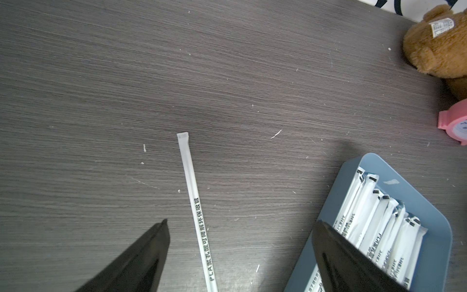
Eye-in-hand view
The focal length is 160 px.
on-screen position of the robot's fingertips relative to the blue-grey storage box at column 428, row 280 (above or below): Above.
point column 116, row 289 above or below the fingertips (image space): Below.
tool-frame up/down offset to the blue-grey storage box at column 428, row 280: Down 185 mm.
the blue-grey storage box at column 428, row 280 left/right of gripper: Right.
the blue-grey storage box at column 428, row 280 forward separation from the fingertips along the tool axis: 61 mm.
